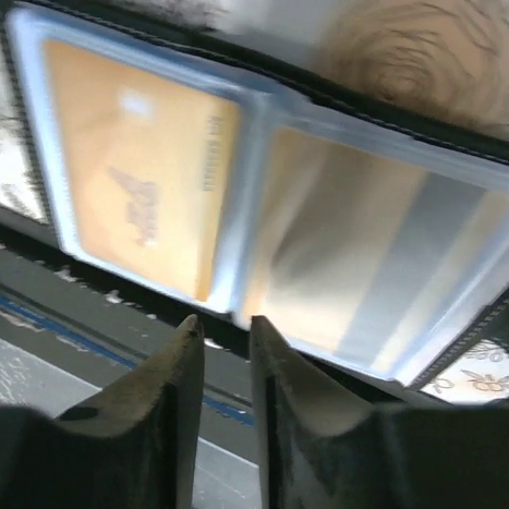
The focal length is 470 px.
Question: If the gold VIP credit card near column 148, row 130 were picked up and set down at the card holder near column 383, row 228, which way would it have moved across the image: left or right?
Answer: right

Question: To get to the gold VIP credit card, what vertical direction in the photo does the card holder near column 383, row 228 need to move in?
Answer: up

